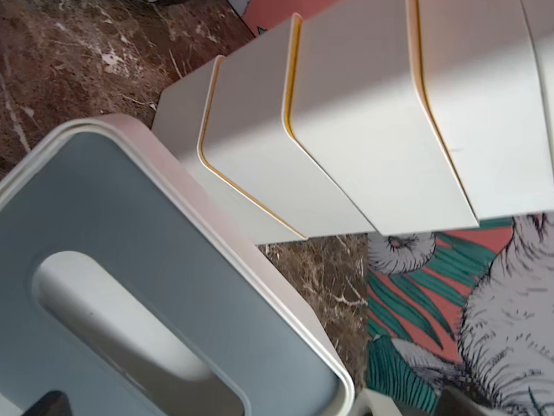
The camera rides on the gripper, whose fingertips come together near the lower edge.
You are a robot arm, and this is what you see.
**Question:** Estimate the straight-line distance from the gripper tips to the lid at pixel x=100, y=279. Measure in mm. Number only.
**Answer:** 93

